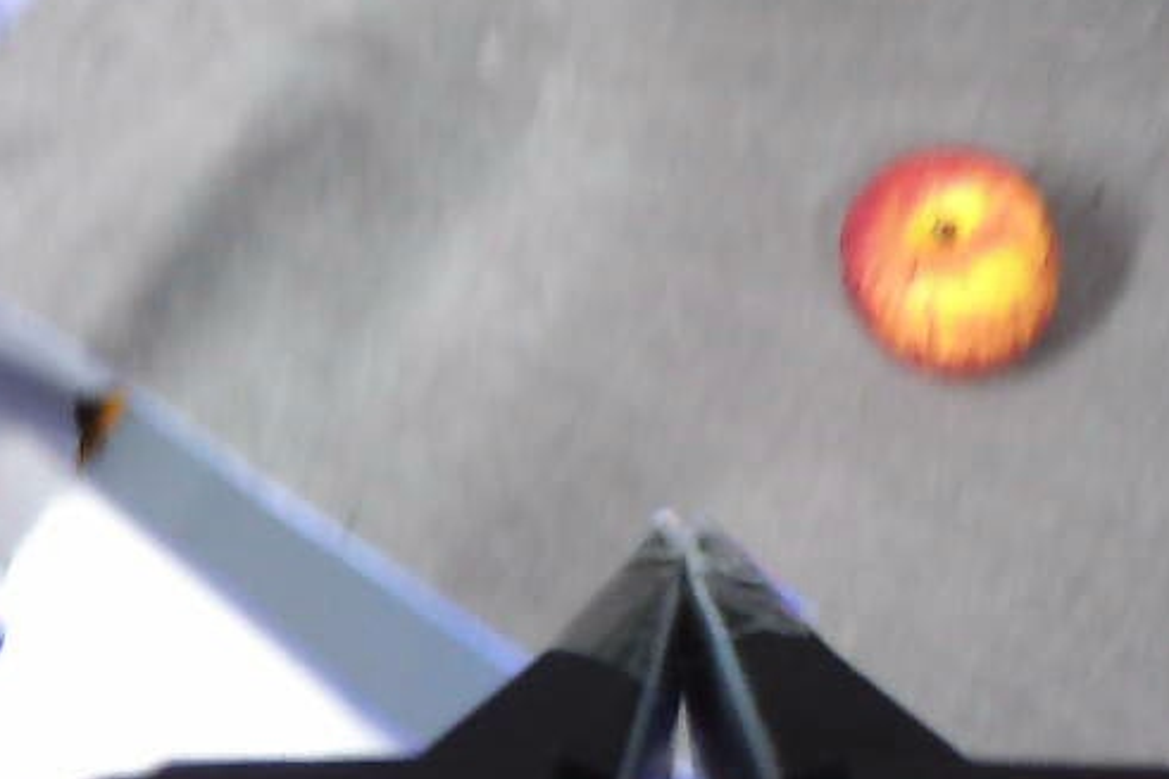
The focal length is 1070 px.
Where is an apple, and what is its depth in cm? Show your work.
Location: (948, 241)
Endpoints: (949, 148), (949, 372)
Apparent size = 372 - 148 = 224 px
True size ≈ 7.3 cm
Depth = focal length × true size / apparent size = 1070 × 7.3 / 224 = 34.9 cm
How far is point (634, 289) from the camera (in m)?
0.455
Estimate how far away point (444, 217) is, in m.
0.519
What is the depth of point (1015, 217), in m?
0.334
